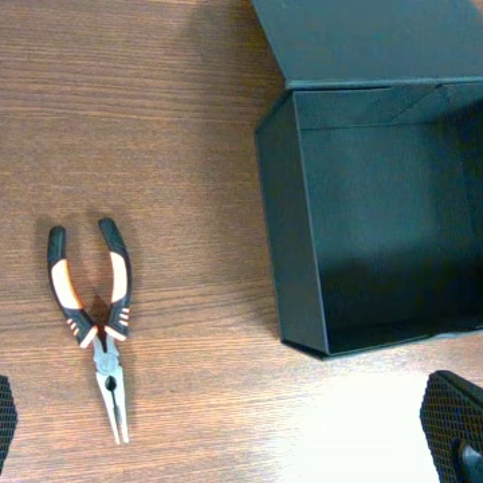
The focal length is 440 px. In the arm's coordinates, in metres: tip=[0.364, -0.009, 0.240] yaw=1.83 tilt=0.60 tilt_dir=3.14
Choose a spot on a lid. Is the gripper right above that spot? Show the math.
Lid: at (346, 42)
Going straight down, the gripper lands at: (162, 322)
Error right in the picture: about 0.127 m
Error up in the picture: about 0.210 m
Picture right, in the arm's axes = (cos(yaw), sin(yaw)) = (cos(1.83), sin(1.83)) = (-0.256, 0.967)
Picture up, in the arm's axes = (-sin(yaw), cos(yaw)) = (-0.967, -0.256)
Move = error right * picture right + error up * picture up = 0.127 * (-0.256, 0.967) + 0.210 * (-0.967, -0.256) = (-0.236, 0.069) m
New position = tip + move = (0.364, -0.009) + (-0.236, 0.069) = (0.128, 0.060) m
Distance to move = sqrt((-0.236)^2 + 0.069^2) = 0.246 m
Lined up (within 0.02 m)? 0.246 >= 0.02, so no
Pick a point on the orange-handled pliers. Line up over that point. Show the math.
Orange-handled pliers: at (110, 376)
Going straight down, the gripper lands at: (162, 322)
Error right in the picture: about -0.037 m
Error up in the picture: about -0.038 m
Picture right, in the arm's axes = (cos(yaw), sin(yaw)) = (cos(1.83), sin(1.83)) = (-0.256, 0.967)
Picture up, in the arm's axes = (-sin(yaw), cos(yaw)) = (-0.967, -0.256)
Move = error right * picture right + error up * picture up = -0.037 * (-0.256, 0.967) + (-0.038) * (-0.967, -0.256) = (0.046, -0.026) m
New position = tip + move = (0.364, -0.009) + (0.046, -0.026) = (0.410, -0.035) m
Distance to move = sqrt(0.046^2 + (-0.026)^2) = 0.053 m
Lined up to begin with (within 0.02 m)? 0.053 >= 0.02, so no
